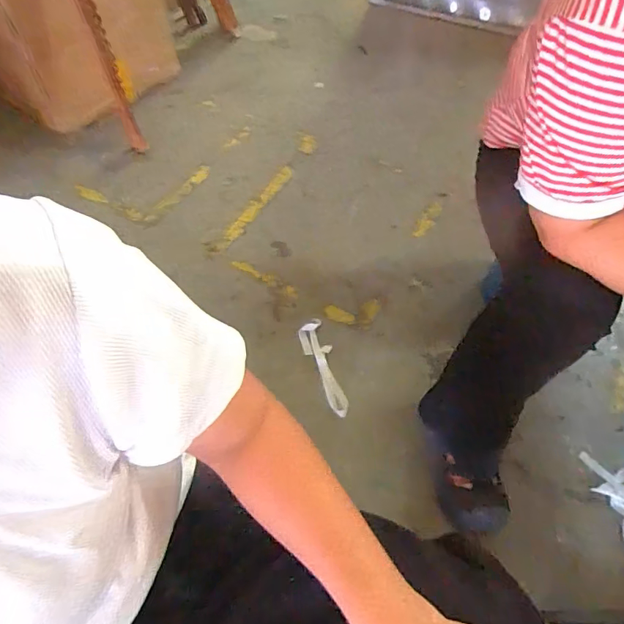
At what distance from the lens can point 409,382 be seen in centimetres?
94.5

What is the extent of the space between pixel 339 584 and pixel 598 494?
69.6 cm

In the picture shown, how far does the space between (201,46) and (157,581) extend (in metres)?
1.80

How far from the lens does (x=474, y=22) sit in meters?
1.69

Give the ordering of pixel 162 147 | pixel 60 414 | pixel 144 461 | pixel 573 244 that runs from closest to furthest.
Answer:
pixel 60 414
pixel 144 461
pixel 573 244
pixel 162 147

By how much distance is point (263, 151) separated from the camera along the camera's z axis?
1.37m

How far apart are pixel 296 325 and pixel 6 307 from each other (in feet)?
2.86

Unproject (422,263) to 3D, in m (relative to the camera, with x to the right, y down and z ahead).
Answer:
(0.267, -0.117, 1.114)

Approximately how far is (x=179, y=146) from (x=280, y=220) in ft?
1.52

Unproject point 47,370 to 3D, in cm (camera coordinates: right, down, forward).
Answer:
(-10.3, 2.3, 18.1)

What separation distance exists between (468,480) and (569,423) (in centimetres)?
27.9

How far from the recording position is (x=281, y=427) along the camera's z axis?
372 millimetres

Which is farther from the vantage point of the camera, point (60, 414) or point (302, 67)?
point (302, 67)

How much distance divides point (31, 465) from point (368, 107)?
4.905 ft

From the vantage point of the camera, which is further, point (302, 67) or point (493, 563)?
point (302, 67)

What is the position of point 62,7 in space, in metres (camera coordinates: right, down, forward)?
(-0.637, -0.778, 1.184)

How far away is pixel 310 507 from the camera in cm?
36.9

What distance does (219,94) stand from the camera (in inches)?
59.04

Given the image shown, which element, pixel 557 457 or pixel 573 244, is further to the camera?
pixel 557 457

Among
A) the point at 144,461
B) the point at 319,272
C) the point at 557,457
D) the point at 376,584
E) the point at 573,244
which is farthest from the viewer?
the point at 319,272

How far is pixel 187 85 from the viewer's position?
1568 millimetres

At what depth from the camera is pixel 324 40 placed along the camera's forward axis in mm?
1717

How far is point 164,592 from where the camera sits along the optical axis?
0.40 metres
